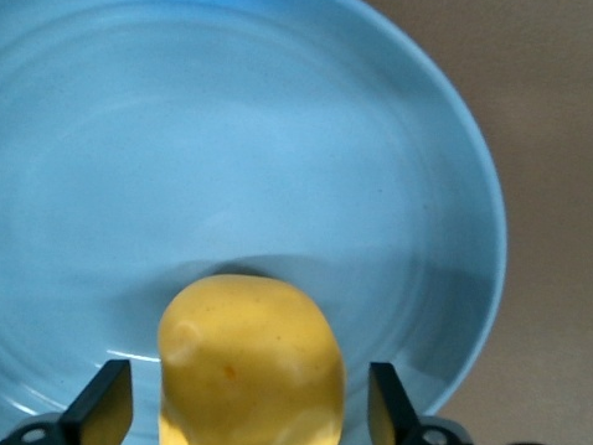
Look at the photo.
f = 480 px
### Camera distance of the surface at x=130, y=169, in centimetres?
14.4 cm

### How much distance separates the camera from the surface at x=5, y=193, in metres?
0.144 m

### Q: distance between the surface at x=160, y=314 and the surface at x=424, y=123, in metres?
0.109 m

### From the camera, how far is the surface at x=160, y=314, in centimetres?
16.9 cm

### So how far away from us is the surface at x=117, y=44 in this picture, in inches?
4.9 in

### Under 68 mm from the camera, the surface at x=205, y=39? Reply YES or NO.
NO

